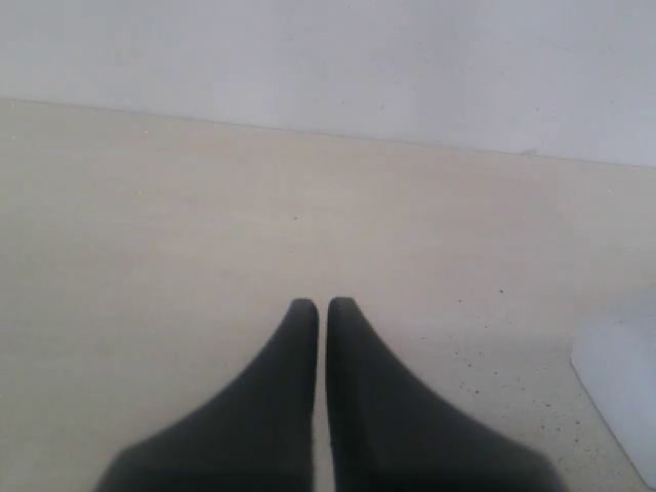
sensor-to-spot at pixel (x=372, y=418) distance ... 6.6 cm
sensor-to-spot at pixel (x=131, y=213) distance ... 47.3 cm
sensor-to-spot at pixel (x=241, y=468) distance ... 5.1 cm
